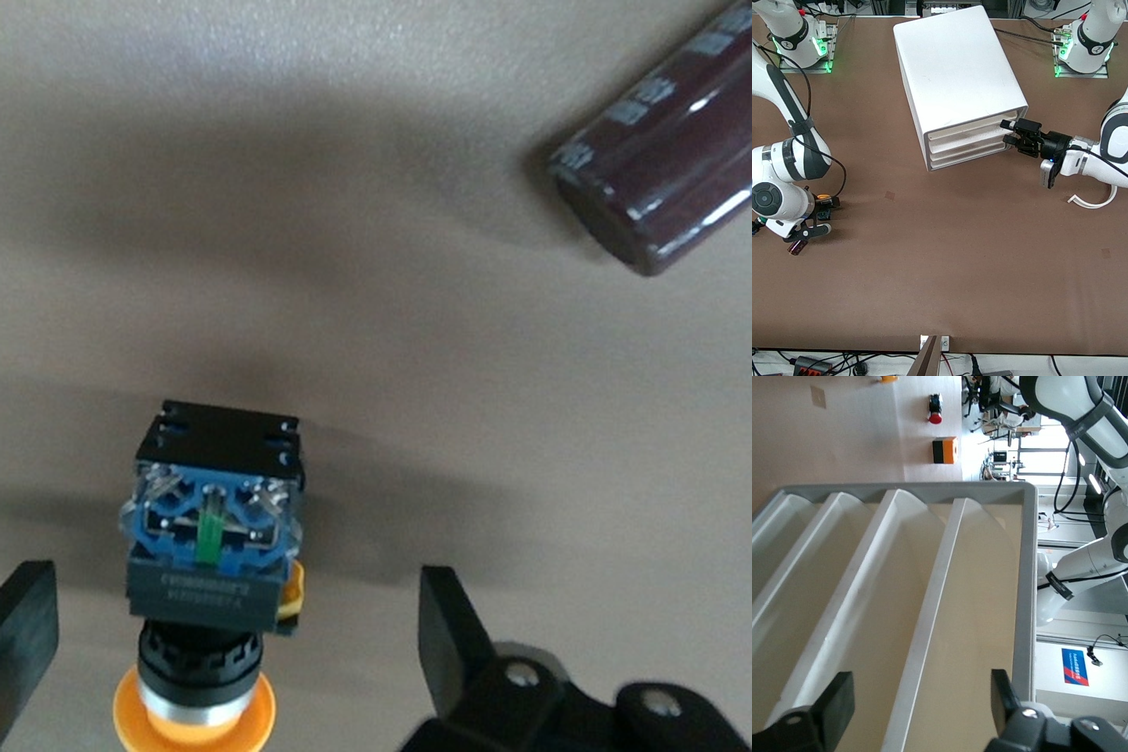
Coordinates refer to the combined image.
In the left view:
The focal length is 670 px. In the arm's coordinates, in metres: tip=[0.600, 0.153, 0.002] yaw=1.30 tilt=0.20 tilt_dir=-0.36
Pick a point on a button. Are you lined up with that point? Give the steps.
Button: pixel (210, 603)
Going straight down, the gripper lands at: (244, 584)
Error right in the picture ≈ -0.005 m
Error up in the picture ≈ 0.013 m (measured parallel to the ground, though from here the point appears below the landing spot)
Picture right, in the arm's axes = (cos(yaw), sin(yaw)) = (cos(1.30), sin(1.30)) = (0.267, 0.964)
Picture up, in the arm's axes = (-sin(yaw), cos(yaw)) = (-0.964, 0.267)
Move = error right × picture right + error up × picture up = -0.005 × (0.267, 0.964) + 0.013 × (-0.964, 0.267) = (-0.014, -0.001) m
Target = tip + move = (0.600, 0.153) + (-0.014, -0.001) = (0.586, 0.152) m
Distance to move = √((-0.014)² + (-0.001)²) = 0.014 m
Lined up (within 0.02 m)? 0.014 < 0.02, so yes
